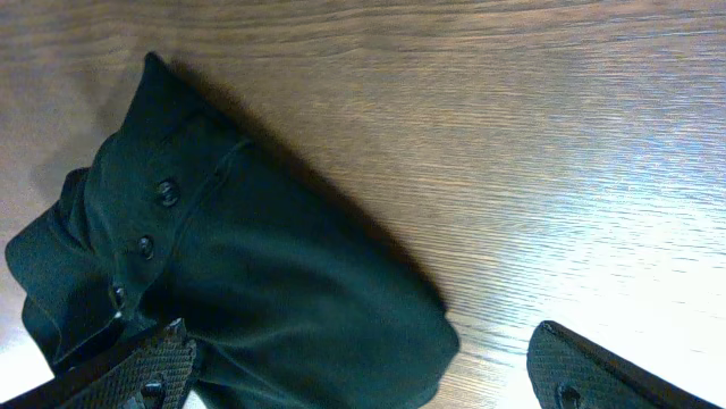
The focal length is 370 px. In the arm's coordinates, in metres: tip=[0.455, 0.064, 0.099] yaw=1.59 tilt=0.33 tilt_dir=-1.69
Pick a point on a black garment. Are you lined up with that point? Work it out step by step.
Black garment: pixel (183, 233)
Spot straight below the gripper: (428, 198)
Error right in the picture ≈ -0.113 m
Error up in the picture ≈ -0.015 m
Picture right, in the arm's axes = (cos(yaw), sin(yaw)) = (cos(1.59), sin(1.59)) = (-0.019, 1.000)
Picture up, in the arm's axes = (-sin(yaw), cos(yaw)) = (-1.000, -0.019)
Move = error right · picture right + error up · picture up = -0.113 · (-0.019, 1.000) + (-0.015) · (-1.000, -0.019) = (0.017, -0.113) m
Goal = tip + move = (0.455, 0.064) + (0.017, -0.113) = (0.472, -0.049) m
Distance to move = √(0.017² + (-0.113)²) = 0.114 m
Lined up (within 0.02 m)? 0.114 ≥ 0.02, so no
